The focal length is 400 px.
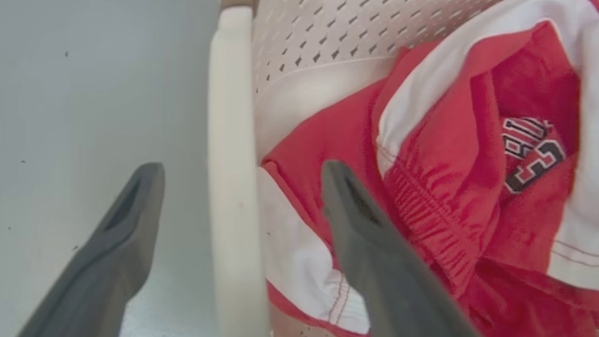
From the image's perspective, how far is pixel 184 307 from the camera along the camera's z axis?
9.18 inches

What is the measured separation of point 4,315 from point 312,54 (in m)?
0.23

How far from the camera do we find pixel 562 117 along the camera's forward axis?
215 millimetres

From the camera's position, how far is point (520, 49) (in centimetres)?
21.5

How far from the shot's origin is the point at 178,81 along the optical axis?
0.23 meters

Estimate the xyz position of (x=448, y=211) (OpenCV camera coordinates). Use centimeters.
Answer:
(6.3, 1.7, 18.3)

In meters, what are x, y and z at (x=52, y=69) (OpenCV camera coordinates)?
(-0.152, -0.060, 0.220)

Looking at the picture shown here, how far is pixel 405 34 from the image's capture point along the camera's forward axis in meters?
0.23

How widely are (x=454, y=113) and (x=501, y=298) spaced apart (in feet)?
0.33

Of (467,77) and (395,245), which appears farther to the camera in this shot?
(467,77)

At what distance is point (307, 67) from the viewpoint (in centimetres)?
23.5

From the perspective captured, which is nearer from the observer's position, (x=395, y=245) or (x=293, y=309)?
(x=395, y=245)

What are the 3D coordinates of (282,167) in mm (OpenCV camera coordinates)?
(-10, -1, 211)

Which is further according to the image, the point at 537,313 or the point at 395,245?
the point at 537,313

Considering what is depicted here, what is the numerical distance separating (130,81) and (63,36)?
51 millimetres

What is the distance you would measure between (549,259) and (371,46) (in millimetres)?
138

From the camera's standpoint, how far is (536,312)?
21.5 cm

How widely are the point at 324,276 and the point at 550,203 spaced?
0.376ft

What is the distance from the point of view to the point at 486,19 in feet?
0.65

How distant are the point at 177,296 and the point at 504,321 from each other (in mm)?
172

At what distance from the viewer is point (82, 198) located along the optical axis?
0.22 meters
